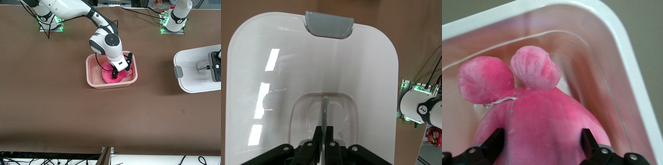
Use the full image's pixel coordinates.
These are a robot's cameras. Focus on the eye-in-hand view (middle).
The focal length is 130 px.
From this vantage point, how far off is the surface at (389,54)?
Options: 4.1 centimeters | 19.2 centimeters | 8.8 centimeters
19.2 centimeters
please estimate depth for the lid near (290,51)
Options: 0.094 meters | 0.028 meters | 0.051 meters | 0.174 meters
0.174 meters
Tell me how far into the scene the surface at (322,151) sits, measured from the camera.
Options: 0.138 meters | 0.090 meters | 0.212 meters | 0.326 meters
0.138 meters
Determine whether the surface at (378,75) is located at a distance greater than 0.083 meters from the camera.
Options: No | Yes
Yes
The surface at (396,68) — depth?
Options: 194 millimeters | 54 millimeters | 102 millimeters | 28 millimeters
194 millimeters
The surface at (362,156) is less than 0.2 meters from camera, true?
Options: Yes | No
Yes
